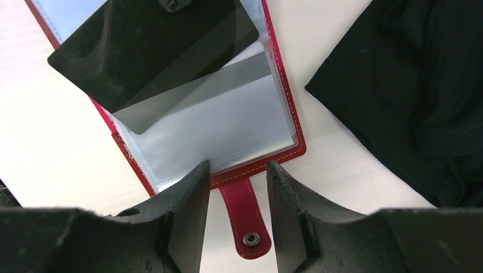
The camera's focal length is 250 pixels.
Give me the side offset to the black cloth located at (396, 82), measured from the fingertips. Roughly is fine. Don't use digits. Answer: Right ten centimetres.
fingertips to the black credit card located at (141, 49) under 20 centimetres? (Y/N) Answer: Y.
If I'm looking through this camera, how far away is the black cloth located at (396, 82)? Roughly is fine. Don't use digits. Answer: Fifteen centimetres.
